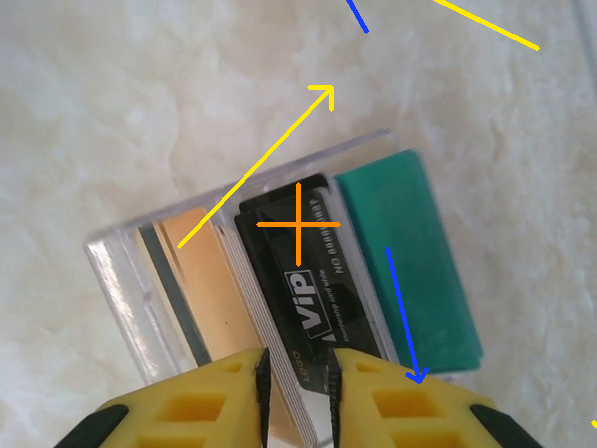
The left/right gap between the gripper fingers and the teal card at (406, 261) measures 3.9 centimetres right.
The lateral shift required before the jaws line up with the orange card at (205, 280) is 3.3 centimetres left.
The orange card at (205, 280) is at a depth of 13.0 centimetres.
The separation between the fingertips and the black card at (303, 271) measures 4.9 centimetres.
